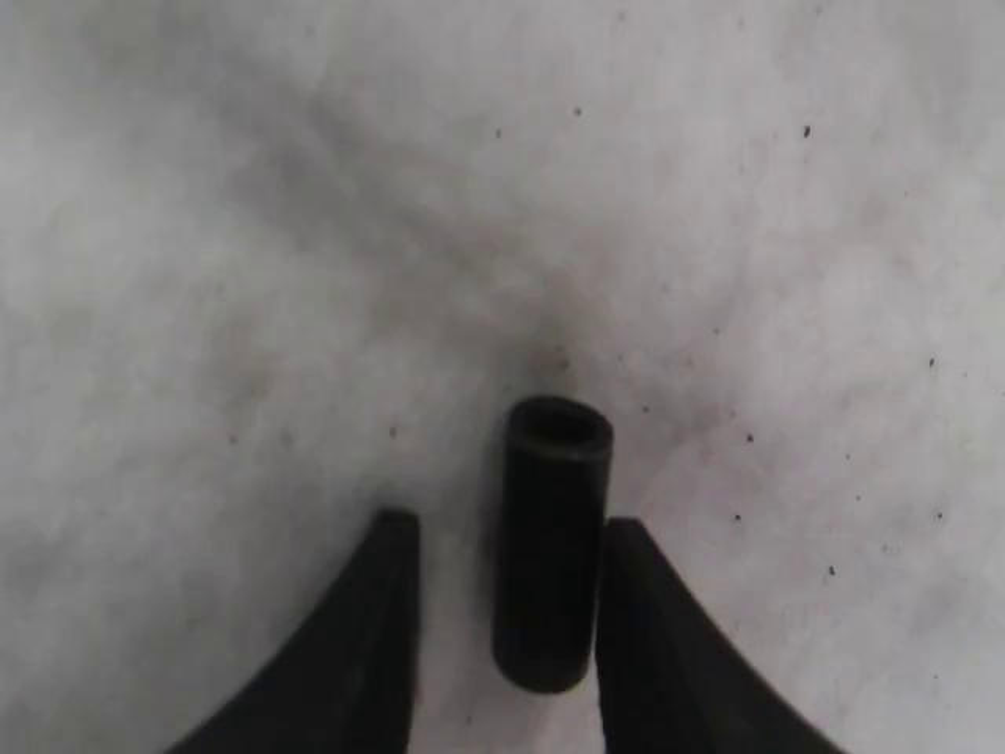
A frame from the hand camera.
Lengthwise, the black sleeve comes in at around 0.047m.
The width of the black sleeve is 0.016m.
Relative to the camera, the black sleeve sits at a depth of 0.113m.
